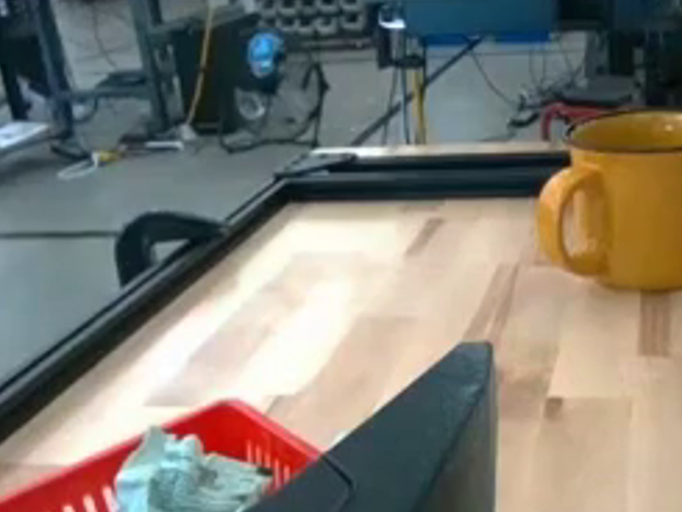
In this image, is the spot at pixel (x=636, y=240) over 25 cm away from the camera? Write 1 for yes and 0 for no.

1

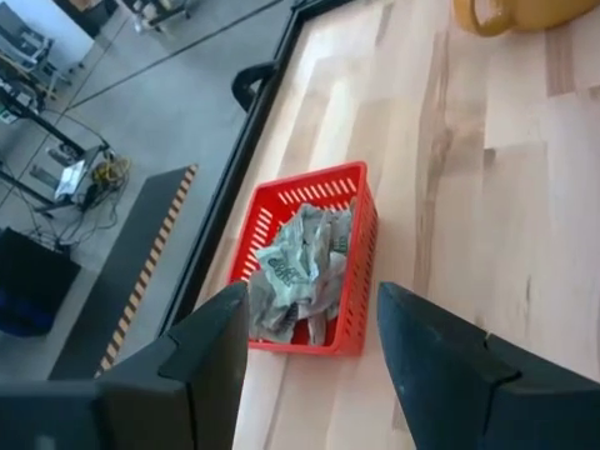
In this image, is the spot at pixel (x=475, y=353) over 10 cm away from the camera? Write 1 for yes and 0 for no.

0

